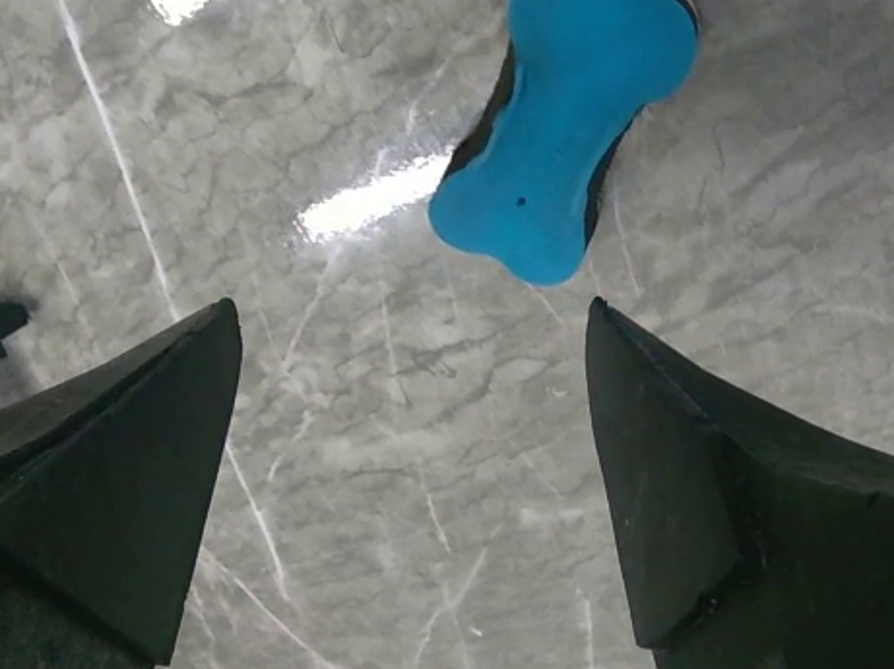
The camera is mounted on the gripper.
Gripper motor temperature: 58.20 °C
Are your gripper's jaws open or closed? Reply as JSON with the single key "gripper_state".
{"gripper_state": "open"}

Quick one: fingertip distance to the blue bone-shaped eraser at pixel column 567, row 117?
About 5.3 cm

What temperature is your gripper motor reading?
My gripper motor is reading 58.20 °C.

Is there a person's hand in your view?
No, there is no person's hand in view.

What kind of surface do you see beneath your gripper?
It is a shiny grey surface with a marble-like pattern and pale streaks.

